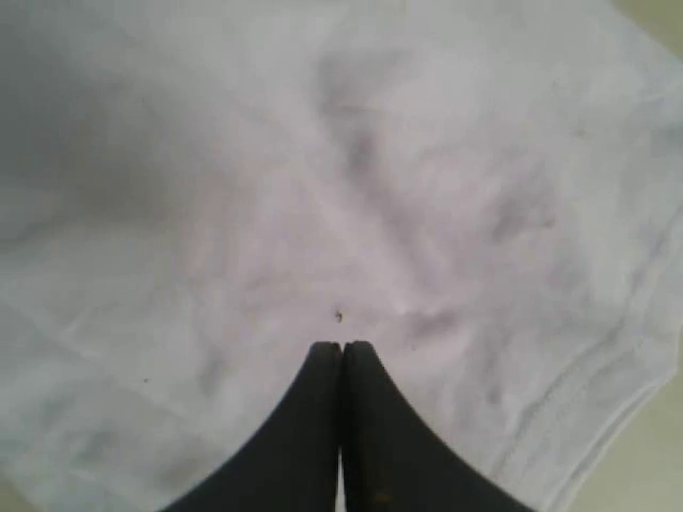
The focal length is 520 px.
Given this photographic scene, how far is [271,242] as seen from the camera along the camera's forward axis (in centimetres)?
16.3

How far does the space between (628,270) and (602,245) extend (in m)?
0.012

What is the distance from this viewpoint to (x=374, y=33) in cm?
16.7

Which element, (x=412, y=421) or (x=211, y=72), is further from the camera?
(x=211, y=72)

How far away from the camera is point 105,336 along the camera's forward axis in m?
0.157

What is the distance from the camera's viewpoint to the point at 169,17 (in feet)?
0.526

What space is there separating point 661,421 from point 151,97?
0.193m

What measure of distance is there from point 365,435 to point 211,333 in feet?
0.302

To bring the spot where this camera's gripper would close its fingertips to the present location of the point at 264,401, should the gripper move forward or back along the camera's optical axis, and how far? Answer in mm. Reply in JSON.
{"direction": "forward", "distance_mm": 42}

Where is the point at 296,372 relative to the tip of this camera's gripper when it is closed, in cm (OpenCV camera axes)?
(-1.5, 0.8, 4.3)

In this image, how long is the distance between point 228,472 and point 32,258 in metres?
0.117

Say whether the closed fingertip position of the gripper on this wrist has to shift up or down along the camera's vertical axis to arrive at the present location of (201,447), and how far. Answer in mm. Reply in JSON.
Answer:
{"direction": "down", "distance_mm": 30}

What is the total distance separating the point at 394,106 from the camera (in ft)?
0.552

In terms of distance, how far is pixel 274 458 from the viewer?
0.072m

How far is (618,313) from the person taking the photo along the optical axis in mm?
174

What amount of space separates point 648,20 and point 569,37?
0.096ft

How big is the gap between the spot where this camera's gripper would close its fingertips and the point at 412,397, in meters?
0.054

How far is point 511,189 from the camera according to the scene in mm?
172

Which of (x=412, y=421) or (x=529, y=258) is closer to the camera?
(x=412, y=421)

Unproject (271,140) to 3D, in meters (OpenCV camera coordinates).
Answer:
(-0.021, -0.030, 0.163)

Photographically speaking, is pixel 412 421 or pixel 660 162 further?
pixel 660 162

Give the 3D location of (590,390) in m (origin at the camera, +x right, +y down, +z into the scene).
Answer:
(0.081, 0.050, 0.172)

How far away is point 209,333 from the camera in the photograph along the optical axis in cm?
16.0

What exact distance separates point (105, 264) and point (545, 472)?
15.2 cm

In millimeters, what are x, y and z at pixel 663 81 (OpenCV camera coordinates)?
(109, -52, 179)
